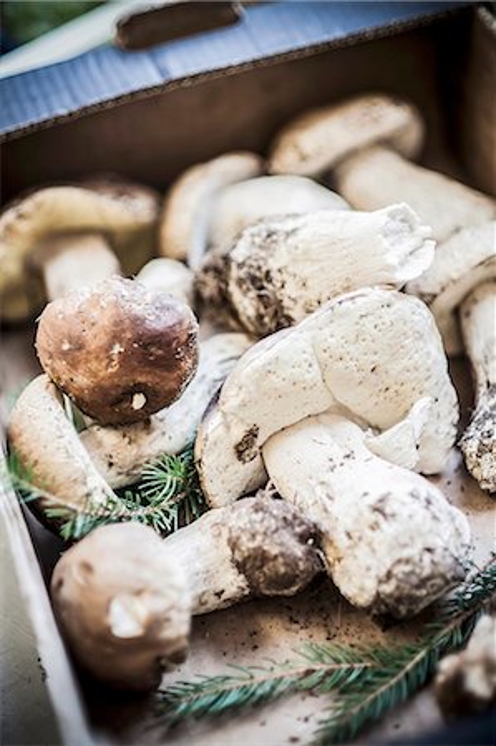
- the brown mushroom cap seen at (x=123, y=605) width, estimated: 0.060 m
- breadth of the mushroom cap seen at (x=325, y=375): 0.105 m
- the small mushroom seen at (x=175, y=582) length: 0.097 m
